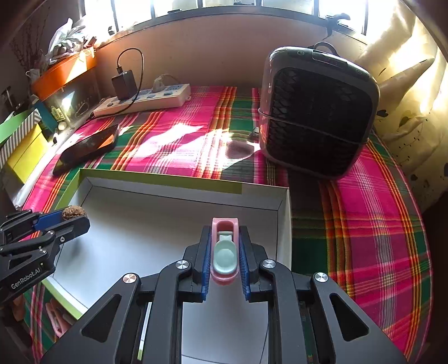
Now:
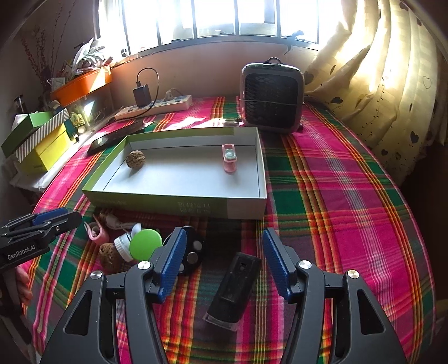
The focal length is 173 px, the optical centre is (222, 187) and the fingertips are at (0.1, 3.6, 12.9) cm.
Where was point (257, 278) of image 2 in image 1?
out of view
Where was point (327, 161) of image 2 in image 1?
[375, 244]
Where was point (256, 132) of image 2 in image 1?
[286, 198]
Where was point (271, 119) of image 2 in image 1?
[310, 157]
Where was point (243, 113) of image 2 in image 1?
[264, 134]
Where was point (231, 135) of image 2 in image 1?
[238, 194]
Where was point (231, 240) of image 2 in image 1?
out of view
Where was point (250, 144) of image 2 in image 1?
[269, 208]
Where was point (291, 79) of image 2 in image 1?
[360, 93]
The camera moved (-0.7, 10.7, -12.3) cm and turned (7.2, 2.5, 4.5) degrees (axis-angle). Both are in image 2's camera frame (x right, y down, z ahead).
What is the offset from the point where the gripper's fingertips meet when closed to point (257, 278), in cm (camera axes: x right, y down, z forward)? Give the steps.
Match in image 1: out of view, so can't triangulate
Depth by eye: about 12.4 cm
Right of the camera: about 2.8 cm
Down from the camera: about 7.3 cm
Offset = (right, down, depth) - fingertips = (2.8, 7.3, 12.4) - (0.1, 3.6, 12.9) = (2.7, 3.7, -0.5) cm
If I closed now, would that point be between the fingertips? no
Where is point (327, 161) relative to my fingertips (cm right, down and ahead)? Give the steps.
Match in image 1: (375, 244)
Lens distortion: too large to triangulate
Depth by eye: about 24.6 cm
Right of the camera: about 17.3 cm
Down from the camera: about -4.3 cm
Offset = (right, down, depth) - fingertips = (17.3, -4.3, 24.6) - (0.1, 3.6, 12.9) = (17.2, -7.9, 11.7) cm
If I closed now, would that point be between the fingertips? no
